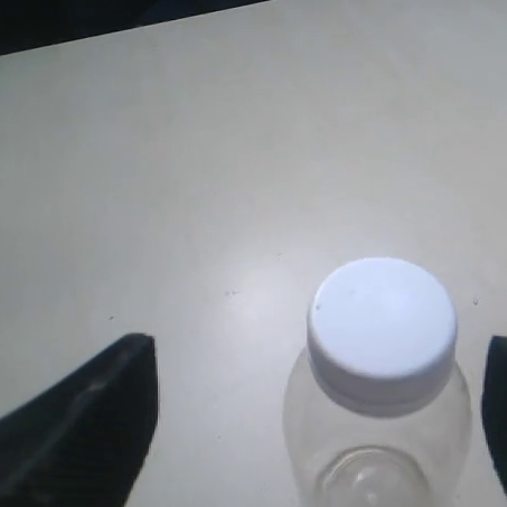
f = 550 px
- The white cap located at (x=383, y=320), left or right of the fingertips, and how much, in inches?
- 0.6 in right.
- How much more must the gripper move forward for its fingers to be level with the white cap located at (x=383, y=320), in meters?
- About 0.016 m.
